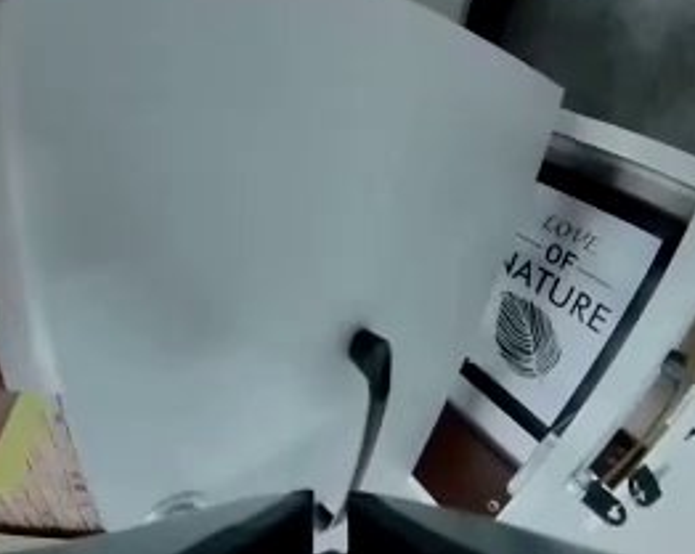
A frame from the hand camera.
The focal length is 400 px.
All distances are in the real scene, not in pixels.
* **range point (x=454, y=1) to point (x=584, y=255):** 26 inches
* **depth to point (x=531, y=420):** 12 inches
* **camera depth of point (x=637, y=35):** 18 inches
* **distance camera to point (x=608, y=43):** 20 inches
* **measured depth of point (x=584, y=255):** 11 inches
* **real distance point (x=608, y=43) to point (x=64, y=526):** 82 inches
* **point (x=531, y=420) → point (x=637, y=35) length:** 22 inches
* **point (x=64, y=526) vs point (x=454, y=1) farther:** point (x=64, y=526)
